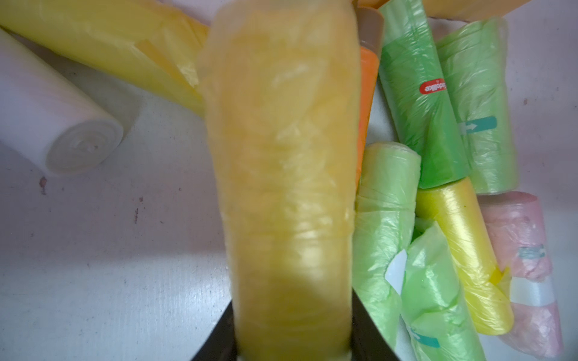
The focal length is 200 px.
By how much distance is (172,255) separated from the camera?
0.146 m

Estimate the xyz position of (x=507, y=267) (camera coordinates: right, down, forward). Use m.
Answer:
(0.189, 0.074, 0.175)

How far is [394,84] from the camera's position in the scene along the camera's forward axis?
0.561 ft

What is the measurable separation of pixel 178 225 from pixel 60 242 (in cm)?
6.9

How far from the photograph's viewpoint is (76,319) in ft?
0.432

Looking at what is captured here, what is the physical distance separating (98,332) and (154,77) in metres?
0.160

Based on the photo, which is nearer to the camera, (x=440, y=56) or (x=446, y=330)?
(x=446, y=330)

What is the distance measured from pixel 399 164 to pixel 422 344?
141mm

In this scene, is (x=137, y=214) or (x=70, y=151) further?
(x=137, y=214)

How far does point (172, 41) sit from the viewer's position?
10.7cm

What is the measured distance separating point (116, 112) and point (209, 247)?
0.109 meters

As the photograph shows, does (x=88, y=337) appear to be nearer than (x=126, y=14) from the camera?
No

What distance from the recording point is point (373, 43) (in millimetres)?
143

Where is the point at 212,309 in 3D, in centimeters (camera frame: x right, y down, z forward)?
(-5.9, 9.4, 15.2)

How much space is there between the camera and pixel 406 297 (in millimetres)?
159

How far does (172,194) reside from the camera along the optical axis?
0.147 m

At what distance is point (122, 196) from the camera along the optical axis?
5.48 inches

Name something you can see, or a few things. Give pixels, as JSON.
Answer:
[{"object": "yellow roll", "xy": [282, 156]}]
